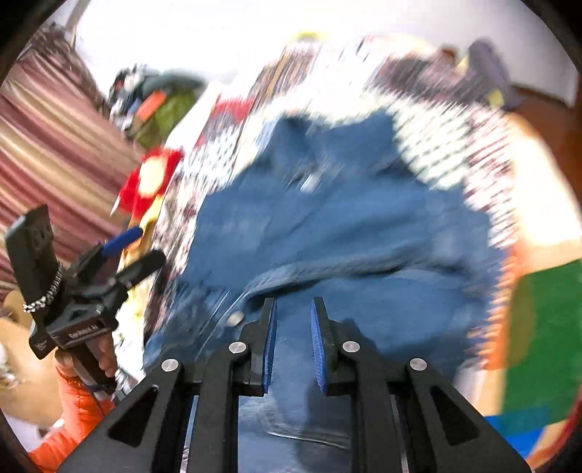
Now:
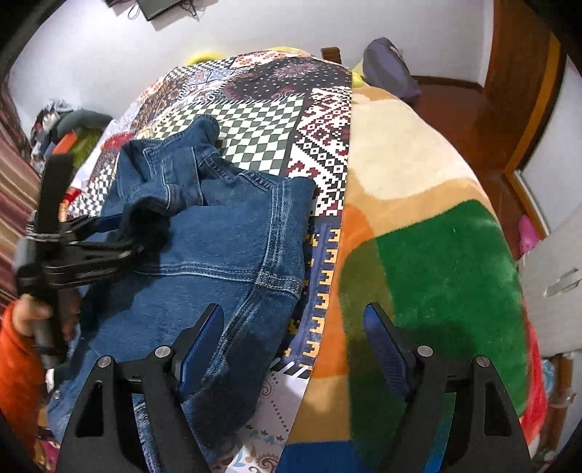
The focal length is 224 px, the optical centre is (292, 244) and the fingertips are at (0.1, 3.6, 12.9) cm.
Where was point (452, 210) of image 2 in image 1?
[571, 263]
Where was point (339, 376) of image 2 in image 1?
[502, 369]
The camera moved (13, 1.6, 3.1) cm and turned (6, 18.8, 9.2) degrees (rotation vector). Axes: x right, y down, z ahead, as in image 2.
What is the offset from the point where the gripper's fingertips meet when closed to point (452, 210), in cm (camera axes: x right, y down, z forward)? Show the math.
Match in image 1: (571, 263)
Lens distortion: too large to triangulate
Estimated depth ≈ 14.9 cm
Right of the camera ≈ 13.2 cm
Down from the camera ≈ -2.8 cm
Offset = (right, down, depth) - fingertips = (13.2, -2.8, 14.9) - (0.1, 3.6, 12.9) = (13.1, -6.4, 2.0) cm
Between the fingers? no
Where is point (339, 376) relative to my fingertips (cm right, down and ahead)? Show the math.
Match in image 1: (502, 369)
Lens distortion: too large to triangulate
Estimated depth ≈ 12.5 cm
Right of the camera ≈ 3.0 cm
Down from the camera ≈ 8.5 cm
Offset = (right, down, depth) - fingertips = (3.0, 8.5, 12.5) - (0.1, 3.6, 12.9) = (2.9, 4.9, -0.4) cm
Between the fingers? no
